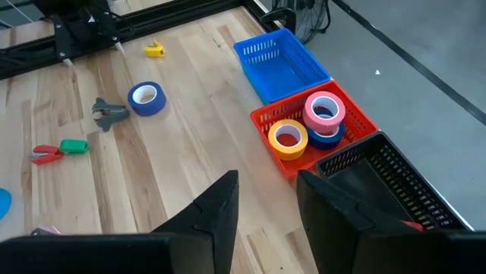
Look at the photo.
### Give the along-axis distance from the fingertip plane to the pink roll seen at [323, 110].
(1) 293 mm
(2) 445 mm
1

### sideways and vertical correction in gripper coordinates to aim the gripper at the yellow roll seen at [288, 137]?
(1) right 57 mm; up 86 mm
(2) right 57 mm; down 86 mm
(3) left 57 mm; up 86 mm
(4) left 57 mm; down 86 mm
2

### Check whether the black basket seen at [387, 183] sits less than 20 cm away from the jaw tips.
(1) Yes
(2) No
2

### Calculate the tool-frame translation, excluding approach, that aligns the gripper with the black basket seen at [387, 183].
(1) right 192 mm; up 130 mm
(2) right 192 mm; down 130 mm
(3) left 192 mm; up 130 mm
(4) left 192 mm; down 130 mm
2

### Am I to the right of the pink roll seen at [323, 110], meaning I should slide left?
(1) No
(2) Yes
1

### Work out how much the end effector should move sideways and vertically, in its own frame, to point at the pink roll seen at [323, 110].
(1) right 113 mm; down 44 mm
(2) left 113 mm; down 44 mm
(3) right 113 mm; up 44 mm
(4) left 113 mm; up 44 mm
1

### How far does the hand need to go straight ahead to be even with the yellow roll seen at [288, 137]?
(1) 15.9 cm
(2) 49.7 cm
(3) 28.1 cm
3

